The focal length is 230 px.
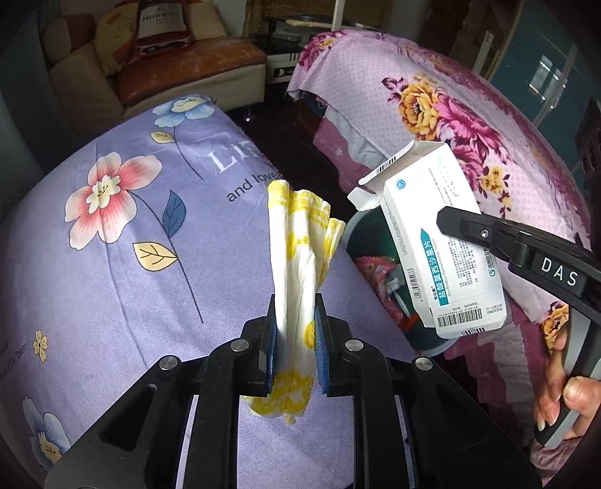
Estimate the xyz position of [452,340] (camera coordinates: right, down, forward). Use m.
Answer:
(0.211, 0.128, 0.235)

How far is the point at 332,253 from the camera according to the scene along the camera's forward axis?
13.0 centimetres

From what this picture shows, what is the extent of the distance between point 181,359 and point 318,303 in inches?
5.23

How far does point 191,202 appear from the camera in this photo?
22.8 cm

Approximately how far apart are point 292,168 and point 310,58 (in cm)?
50.6

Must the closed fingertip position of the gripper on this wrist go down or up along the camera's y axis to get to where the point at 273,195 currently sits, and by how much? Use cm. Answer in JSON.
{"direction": "up", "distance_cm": 6.4}

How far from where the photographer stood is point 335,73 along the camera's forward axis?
0.46 metres

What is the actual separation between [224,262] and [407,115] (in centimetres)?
44.7

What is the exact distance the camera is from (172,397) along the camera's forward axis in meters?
0.05

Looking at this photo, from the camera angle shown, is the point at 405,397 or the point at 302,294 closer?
the point at 405,397

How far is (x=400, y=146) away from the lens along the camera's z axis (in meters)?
0.43

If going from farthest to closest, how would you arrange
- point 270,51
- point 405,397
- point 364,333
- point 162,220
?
1. point 270,51
2. point 162,220
3. point 364,333
4. point 405,397

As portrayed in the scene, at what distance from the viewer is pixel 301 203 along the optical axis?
0.13 metres

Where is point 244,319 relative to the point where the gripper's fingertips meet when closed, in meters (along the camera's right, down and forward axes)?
(-0.040, 0.026, 0.049)

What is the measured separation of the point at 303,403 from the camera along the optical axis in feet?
0.32

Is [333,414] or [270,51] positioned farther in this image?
[270,51]

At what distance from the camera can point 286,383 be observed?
9.9cm

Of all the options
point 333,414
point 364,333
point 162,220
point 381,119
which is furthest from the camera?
point 381,119

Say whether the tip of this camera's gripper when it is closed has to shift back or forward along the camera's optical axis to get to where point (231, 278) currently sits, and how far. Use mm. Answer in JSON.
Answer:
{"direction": "forward", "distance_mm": 65}

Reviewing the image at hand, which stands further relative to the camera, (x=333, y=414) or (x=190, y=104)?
(x=190, y=104)

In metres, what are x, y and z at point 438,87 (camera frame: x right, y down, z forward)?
(0.310, -0.334, 0.334)

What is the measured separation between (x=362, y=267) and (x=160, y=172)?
1.039 feet

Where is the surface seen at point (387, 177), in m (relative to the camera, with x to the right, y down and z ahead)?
(0.072, -0.052, 0.163)

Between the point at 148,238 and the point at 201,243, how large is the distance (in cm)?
6.0

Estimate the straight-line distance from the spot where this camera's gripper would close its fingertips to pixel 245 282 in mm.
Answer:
77

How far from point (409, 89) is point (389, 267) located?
362 millimetres

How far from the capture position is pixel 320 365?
0.08m
